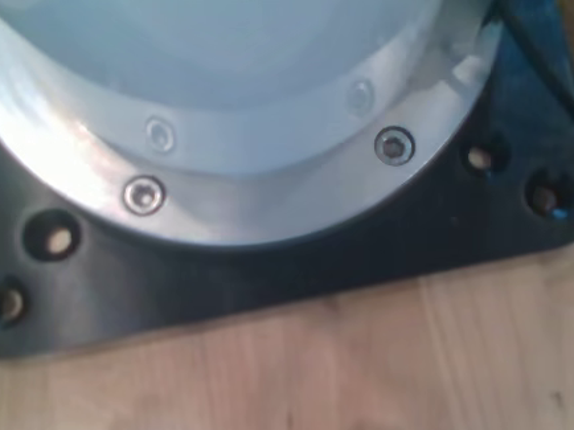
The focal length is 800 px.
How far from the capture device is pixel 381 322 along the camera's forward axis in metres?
0.179

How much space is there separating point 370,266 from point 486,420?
42mm

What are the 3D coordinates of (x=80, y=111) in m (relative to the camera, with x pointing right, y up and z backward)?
(-0.031, 0.016, -0.126)

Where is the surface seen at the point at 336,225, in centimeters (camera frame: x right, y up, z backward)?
(1.0, -0.2, -16.5)

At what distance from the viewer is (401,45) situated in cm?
10.6

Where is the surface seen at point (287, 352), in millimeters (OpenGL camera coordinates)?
(0, -31, -178)

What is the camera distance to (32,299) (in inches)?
6.96

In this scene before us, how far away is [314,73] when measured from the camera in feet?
0.332

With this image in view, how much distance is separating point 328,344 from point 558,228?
57 millimetres

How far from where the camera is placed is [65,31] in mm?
92

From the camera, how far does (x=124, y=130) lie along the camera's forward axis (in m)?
0.124

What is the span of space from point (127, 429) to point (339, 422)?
4.6 cm

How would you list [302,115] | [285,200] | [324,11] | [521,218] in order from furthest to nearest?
[521,218], [285,200], [302,115], [324,11]

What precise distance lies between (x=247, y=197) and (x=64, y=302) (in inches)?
2.01

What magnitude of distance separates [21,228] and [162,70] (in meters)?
0.095

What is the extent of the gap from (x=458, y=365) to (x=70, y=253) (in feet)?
0.292

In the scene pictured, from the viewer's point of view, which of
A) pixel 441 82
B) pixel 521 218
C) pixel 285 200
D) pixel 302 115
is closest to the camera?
pixel 302 115

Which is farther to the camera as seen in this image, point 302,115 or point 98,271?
point 98,271

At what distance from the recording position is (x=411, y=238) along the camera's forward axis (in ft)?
0.577

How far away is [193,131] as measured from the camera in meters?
0.117

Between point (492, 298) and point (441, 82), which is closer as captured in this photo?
point (441, 82)

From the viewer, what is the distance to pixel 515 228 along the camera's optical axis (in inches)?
7.00

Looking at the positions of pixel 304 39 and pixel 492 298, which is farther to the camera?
pixel 492 298
